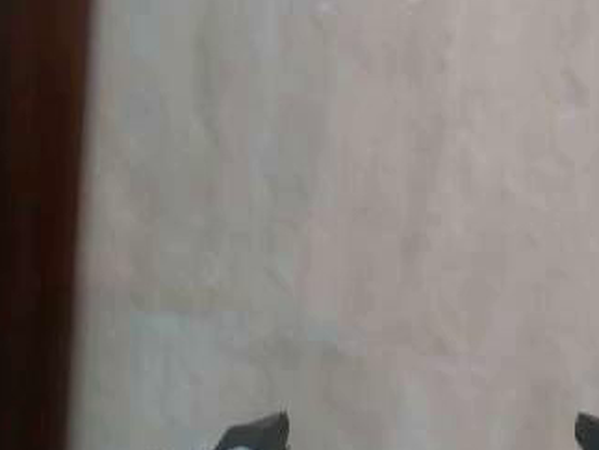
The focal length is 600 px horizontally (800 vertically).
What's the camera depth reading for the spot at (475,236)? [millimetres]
425 millimetres
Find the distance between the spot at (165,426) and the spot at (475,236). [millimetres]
258 millimetres
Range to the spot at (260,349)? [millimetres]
461 millimetres
